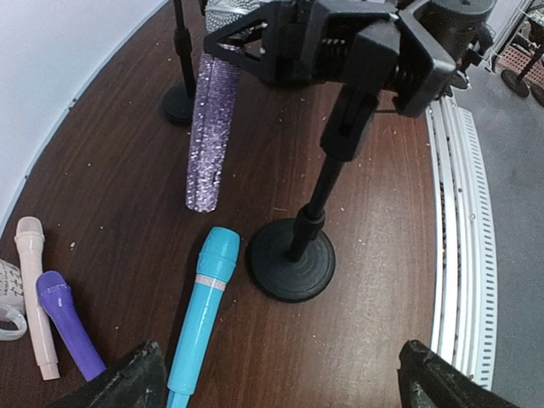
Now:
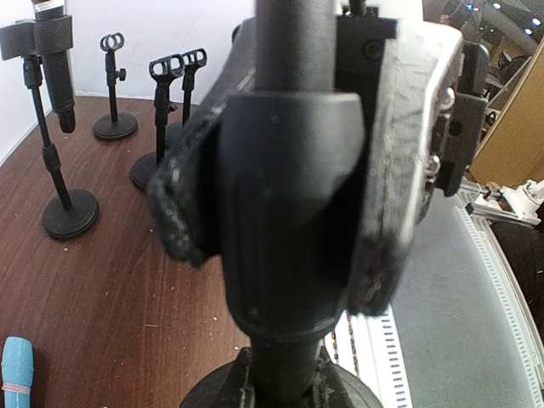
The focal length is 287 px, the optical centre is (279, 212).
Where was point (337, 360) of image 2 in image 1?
[444, 269]
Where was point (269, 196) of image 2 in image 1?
moved
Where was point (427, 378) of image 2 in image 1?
[512, 309]
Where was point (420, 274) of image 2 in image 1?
[520, 209]
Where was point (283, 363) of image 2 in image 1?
moved
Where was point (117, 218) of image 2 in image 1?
[244, 106]
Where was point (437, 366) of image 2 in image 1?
[522, 301]
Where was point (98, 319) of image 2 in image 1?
[224, 200]
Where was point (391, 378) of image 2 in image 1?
[485, 299]
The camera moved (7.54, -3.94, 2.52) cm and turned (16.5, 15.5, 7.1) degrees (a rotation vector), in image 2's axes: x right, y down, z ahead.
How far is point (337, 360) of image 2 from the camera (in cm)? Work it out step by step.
Match in image 1: (444, 269)
Lens distortion: too large to triangulate
Depth by eye ~ 36.4 cm
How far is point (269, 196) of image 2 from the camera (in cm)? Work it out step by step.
Match in image 1: it moved, so can't triangulate
Depth by eye ~ 4.8 cm
